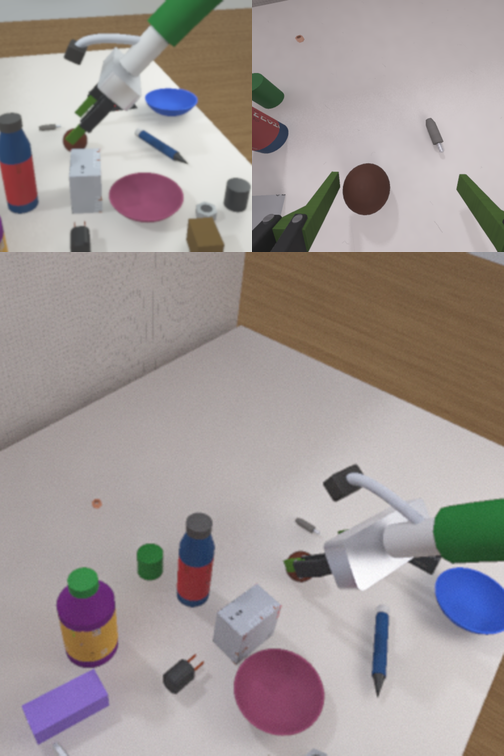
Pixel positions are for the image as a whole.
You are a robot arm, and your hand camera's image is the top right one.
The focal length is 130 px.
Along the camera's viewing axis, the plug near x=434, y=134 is 0.145 meters out.
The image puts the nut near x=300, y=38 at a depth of 0.269 meters.
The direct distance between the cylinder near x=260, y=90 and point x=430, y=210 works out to 0.247 meters.
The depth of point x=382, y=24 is 0.269 meters.
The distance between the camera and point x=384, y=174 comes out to 0.119 meters.
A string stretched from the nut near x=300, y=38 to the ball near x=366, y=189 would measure 0.309 meters.
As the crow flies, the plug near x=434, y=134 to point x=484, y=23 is 0.259 meters.
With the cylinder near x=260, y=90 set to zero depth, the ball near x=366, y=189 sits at -0.080 meters.
